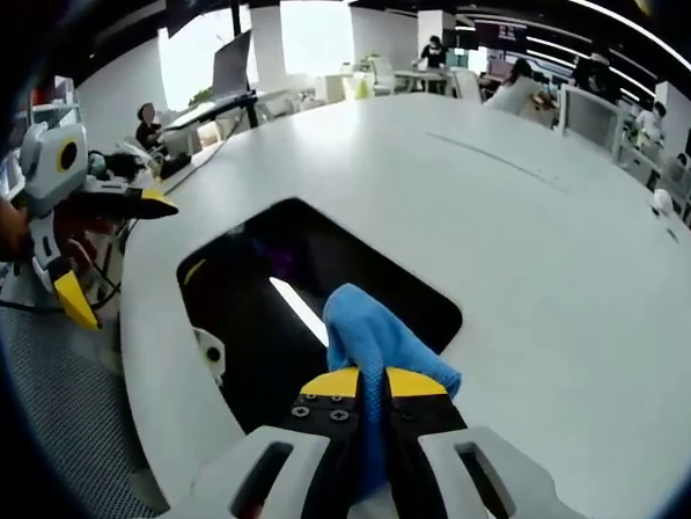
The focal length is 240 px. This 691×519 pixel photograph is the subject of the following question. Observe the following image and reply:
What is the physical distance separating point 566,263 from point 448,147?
284mm

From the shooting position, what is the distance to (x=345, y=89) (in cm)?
372.3

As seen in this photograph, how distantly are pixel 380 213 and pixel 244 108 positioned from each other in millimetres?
909

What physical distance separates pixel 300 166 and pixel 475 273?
0.951ft

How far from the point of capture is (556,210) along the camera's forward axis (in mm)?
227

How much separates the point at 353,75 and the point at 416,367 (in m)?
4.301

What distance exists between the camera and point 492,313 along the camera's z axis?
15.0 cm

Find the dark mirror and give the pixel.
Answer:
[266,290]

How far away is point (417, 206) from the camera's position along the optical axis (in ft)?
0.807

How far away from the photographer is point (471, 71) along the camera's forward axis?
122.2 centimetres

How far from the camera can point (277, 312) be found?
0.169 m

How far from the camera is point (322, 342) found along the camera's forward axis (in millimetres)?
149

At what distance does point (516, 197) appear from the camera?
25.0cm

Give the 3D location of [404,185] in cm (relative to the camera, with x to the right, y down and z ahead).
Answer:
(7.0, -8.9, 27.9)

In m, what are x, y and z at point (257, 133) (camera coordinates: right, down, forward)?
(-0.237, -0.329, 0.554)

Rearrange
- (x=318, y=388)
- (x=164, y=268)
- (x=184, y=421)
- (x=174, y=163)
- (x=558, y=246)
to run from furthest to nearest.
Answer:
(x=174, y=163)
(x=164, y=268)
(x=558, y=246)
(x=184, y=421)
(x=318, y=388)

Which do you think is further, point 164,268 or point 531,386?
point 164,268

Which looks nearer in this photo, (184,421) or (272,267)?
(184,421)
